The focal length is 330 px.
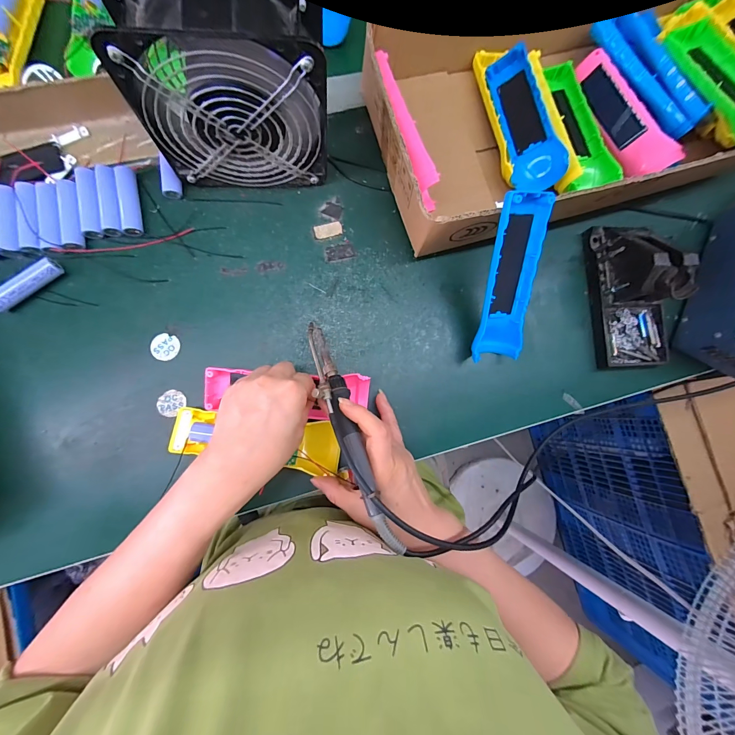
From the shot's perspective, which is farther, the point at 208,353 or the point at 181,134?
the point at 208,353

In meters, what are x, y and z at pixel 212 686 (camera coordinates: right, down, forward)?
(-0.070, 0.144, 0.150)

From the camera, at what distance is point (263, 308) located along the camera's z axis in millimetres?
348

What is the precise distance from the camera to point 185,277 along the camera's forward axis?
0.343 m

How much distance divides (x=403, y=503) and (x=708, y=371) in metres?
0.407

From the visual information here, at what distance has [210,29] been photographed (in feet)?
0.695

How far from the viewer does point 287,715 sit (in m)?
0.145

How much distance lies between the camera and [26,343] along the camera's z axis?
1.063 ft

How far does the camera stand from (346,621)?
0.182 meters

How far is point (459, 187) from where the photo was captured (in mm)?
366

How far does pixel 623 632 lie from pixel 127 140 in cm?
146.1

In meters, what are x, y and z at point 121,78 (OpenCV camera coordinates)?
(-0.172, -0.202, 0.233)

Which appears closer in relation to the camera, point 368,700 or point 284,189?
point 368,700

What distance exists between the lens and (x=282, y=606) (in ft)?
0.598

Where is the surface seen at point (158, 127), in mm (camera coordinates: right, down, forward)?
(-168, -193, 268)

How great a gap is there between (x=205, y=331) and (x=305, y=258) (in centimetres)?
12.8

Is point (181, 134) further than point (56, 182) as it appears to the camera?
No

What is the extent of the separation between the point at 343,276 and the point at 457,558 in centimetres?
29.1

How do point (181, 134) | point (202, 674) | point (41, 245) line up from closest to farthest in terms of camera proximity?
point (202, 674)
point (181, 134)
point (41, 245)

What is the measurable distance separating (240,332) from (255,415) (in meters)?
0.134

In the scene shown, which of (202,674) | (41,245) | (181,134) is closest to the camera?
(202,674)

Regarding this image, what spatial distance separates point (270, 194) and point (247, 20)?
5.79 inches

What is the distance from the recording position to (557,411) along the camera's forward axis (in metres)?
0.372
